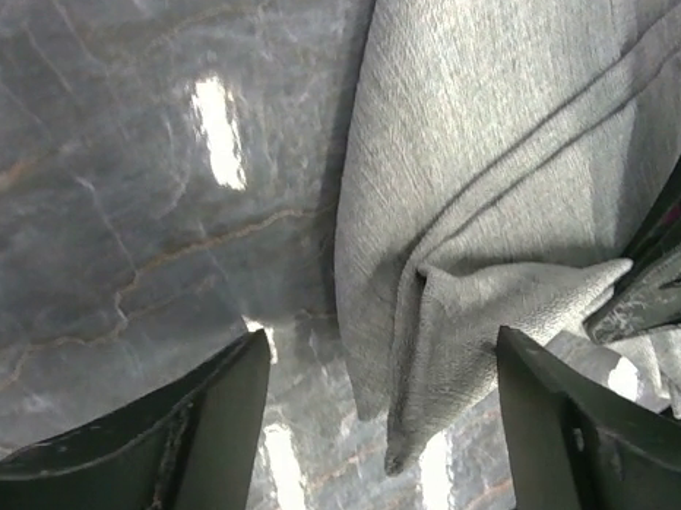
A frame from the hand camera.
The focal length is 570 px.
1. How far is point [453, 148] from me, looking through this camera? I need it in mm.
Depth: 169 millimetres.
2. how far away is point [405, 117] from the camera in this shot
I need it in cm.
16 centimetres or so.
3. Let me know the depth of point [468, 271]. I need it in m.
That's 0.18 metres.
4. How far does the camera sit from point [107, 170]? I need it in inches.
5 inches from the camera.
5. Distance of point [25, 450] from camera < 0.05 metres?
No
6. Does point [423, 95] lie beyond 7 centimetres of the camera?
Yes
